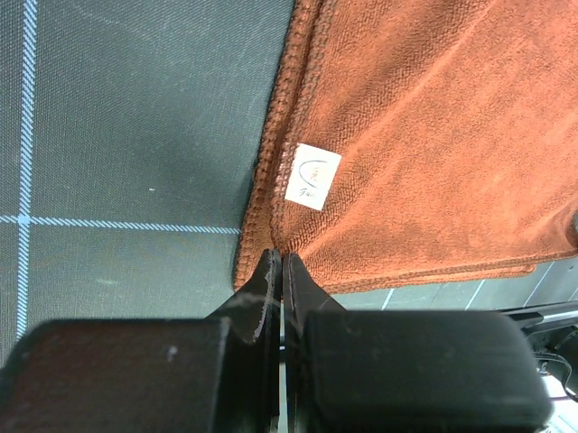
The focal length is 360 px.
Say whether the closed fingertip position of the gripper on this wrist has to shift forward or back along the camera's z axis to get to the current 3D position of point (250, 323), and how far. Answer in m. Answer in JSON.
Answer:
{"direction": "back", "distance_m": 0.072}

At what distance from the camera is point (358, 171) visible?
0.569 feet

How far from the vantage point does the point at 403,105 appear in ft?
0.554

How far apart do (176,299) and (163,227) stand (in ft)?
0.131

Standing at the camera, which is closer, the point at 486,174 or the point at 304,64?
the point at 304,64

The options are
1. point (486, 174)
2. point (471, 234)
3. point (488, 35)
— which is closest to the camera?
point (488, 35)

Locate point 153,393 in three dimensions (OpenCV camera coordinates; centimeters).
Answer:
(-1.2, 1.5, 3.0)

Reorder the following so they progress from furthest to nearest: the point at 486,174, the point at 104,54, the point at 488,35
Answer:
the point at 486,174, the point at 488,35, the point at 104,54

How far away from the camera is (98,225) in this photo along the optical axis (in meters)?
0.137

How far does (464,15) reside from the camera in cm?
15.7

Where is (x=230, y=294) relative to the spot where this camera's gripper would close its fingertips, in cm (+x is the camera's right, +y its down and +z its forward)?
(-2.7, 2.1, 3.4)

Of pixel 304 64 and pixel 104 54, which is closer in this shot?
pixel 104 54

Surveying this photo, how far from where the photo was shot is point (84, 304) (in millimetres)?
150

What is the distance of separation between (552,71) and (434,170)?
3.61 inches

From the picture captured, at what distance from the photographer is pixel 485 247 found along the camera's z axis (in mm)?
261

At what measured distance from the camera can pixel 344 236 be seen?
19.0cm

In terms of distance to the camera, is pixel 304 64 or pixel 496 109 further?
pixel 496 109

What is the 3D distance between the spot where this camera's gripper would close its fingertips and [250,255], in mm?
27

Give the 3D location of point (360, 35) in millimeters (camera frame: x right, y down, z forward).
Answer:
(29, -76, 146)

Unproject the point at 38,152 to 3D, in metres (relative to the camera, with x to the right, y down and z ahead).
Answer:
(-0.084, -0.022, 0.117)

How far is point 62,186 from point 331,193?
0.111 meters

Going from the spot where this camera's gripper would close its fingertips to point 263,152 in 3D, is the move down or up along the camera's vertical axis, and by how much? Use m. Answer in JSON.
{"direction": "up", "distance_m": 0.046}

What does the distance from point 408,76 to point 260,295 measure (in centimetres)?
12.4

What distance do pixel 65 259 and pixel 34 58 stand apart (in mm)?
73

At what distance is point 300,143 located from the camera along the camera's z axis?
0.154 meters

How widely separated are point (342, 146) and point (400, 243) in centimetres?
8.1

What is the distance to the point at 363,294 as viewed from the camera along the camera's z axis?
23.1 centimetres
